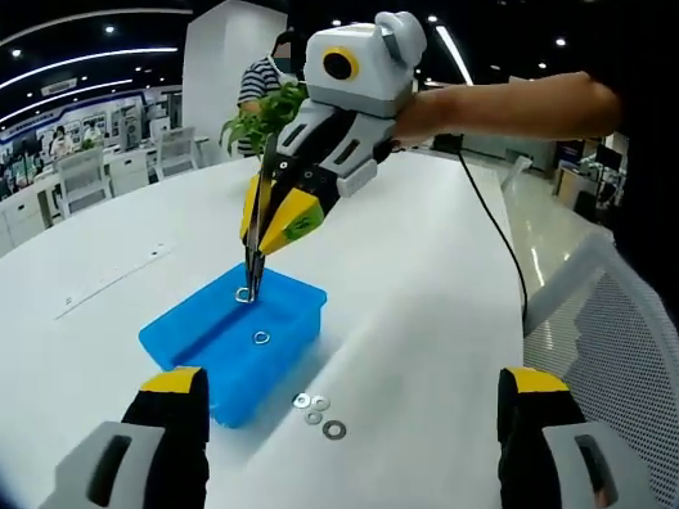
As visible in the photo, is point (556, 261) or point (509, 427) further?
point (556, 261)

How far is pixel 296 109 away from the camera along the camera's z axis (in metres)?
0.600

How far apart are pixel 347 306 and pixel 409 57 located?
284 mm

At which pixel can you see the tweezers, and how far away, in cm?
(253, 256), 17.8 cm

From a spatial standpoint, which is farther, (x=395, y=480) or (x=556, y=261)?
(x=556, y=261)

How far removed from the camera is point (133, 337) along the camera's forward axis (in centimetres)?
25.2

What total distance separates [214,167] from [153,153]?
172.8cm

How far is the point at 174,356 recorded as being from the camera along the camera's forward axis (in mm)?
235

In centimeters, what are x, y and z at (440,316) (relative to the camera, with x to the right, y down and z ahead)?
(12.9, 8.1, 32.7)

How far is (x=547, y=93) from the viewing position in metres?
0.183

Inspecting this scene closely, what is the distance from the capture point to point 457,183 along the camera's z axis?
103.1cm

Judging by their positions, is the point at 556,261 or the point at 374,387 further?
the point at 556,261

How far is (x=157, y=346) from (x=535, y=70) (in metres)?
5.991

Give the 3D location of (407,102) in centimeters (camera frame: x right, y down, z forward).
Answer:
(5.4, -12.4, 19.1)

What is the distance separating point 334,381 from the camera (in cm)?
24.2

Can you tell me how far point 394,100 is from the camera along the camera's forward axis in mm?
168

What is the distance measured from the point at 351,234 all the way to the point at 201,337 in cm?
34.4

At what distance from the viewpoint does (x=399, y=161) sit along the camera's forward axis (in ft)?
4.483
